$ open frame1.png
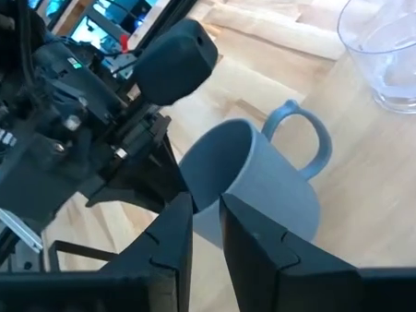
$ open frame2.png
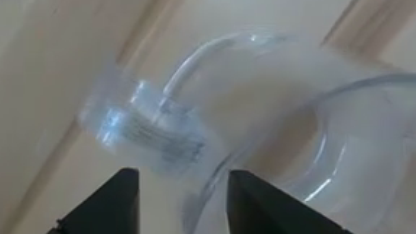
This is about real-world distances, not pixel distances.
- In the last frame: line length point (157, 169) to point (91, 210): 88 mm
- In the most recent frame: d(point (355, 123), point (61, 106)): 104 mm
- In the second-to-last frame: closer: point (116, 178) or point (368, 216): point (116, 178)
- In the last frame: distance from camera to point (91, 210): 79 mm
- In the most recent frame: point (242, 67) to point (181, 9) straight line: 29 mm
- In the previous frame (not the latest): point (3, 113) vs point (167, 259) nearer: point (167, 259)
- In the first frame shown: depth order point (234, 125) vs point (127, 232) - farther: point (127, 232)
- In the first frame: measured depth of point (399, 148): 247 mm
